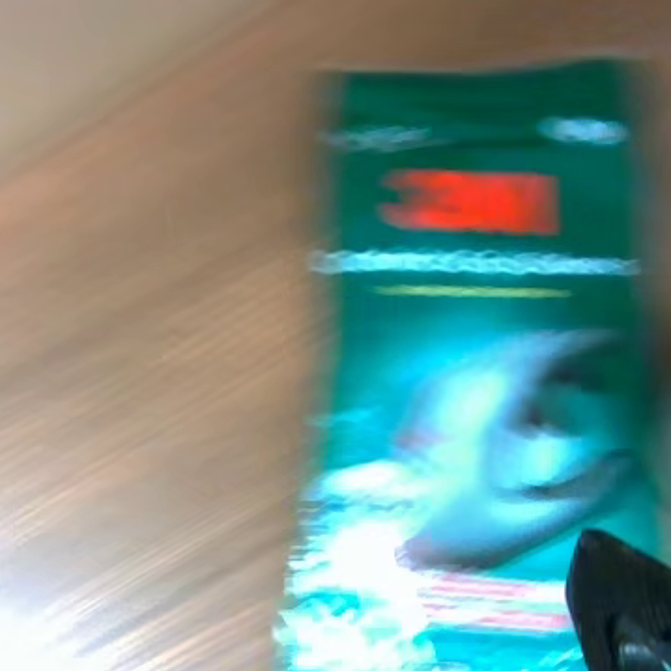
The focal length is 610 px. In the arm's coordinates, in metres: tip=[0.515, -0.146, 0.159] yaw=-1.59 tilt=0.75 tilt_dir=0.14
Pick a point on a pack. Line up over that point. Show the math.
Pack: pixel (479, 427)
Spot straight below the gripper: (335, 540)
Gap right in the image ≈ 0.058 m
Gap up in the image ≈ 0.044 m
Image right, in the arm's axes = (cos(yaw), sin(yaw)) = (cos(-1.59), sin(-1.59)) = (-0.019, -1.000)
Image up, in the arm's axes = (-sin(yaw), cos(yaw)) = (1.000, -0.019)
Move = gap right · image right + gap up · image up = 0.058 · (-0.019, -1.000) + 0.044 · (1.000, -0.019) = (0.043, -0.059) m
Goal = tip + move = (0.515, -0.146) + (0.043, -0.059) = (0.558, -0.205) m
Distance to move = √(0.043² + (-0.059)²) = 0.073 m
Lined up to begin with (within 0.02 m)? 0.073 ≥ 0.02, so no
